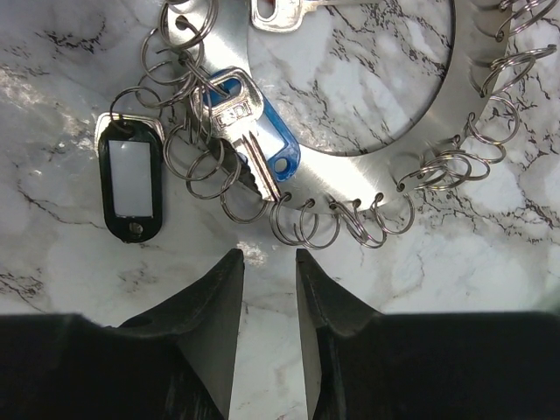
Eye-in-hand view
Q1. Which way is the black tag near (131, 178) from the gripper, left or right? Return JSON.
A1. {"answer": "left"}

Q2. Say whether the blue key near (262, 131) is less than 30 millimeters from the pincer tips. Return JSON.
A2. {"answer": false}

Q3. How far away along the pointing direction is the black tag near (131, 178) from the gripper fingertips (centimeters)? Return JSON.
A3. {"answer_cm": 1.4}

